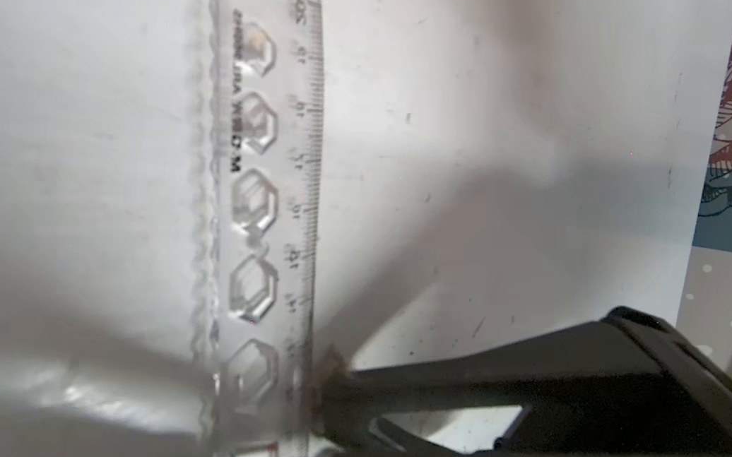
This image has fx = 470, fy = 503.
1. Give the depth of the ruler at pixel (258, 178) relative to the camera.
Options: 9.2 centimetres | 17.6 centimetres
9.2 centimetres
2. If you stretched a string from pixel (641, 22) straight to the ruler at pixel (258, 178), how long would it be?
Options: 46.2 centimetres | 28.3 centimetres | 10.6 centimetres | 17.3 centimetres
28.3 centimetres
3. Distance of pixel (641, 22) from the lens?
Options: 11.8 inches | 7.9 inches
11.8 inches
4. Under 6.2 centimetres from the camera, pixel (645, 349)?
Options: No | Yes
No
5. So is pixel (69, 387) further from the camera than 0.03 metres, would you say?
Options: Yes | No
Yes
